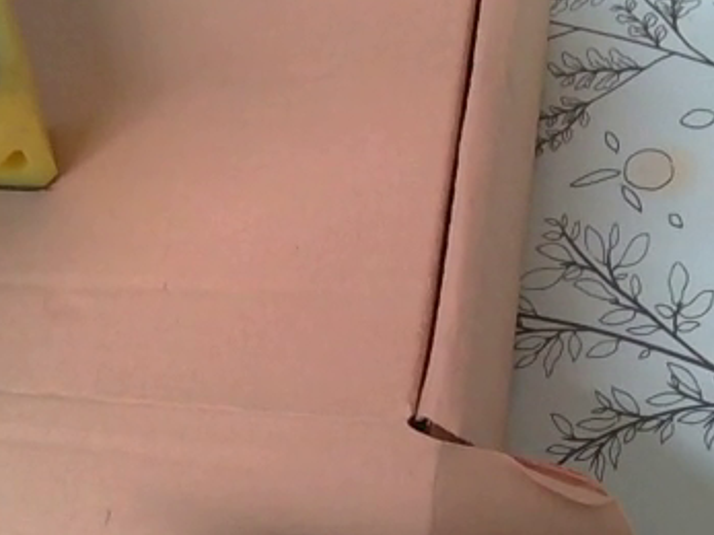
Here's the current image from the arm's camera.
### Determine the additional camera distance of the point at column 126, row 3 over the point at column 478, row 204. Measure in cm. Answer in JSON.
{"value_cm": 3.8}

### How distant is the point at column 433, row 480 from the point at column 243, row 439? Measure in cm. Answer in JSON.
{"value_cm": 2.6}

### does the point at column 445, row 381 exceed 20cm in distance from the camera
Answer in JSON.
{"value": false}

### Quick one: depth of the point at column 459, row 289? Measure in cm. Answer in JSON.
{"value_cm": 10.8}

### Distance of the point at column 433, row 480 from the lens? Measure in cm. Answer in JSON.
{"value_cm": 9.8}

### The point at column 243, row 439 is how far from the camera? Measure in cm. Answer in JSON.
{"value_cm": 10.7}

